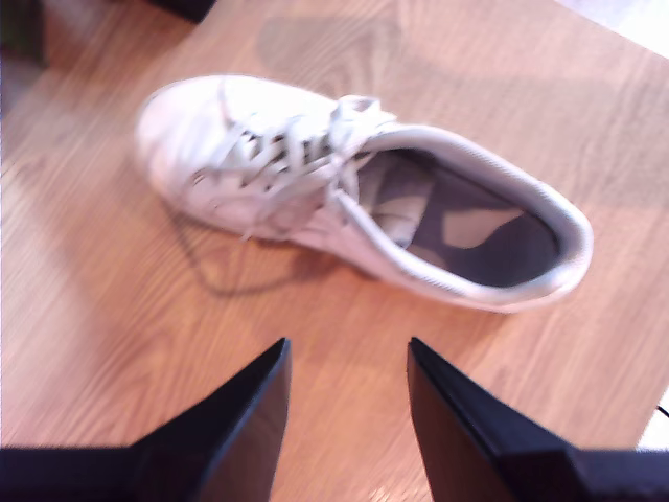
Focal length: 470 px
> What distance separates the white shoe at pixel (355, 188) from the camera?
around 23.2 centimeters
> So how far is point (115, 201) from the wooden table at pixel (85, 315)?
around 8.0 centimeters
> If I'm looking through this camera, how far away is point (438, 196)?
around 29.6 centimeters
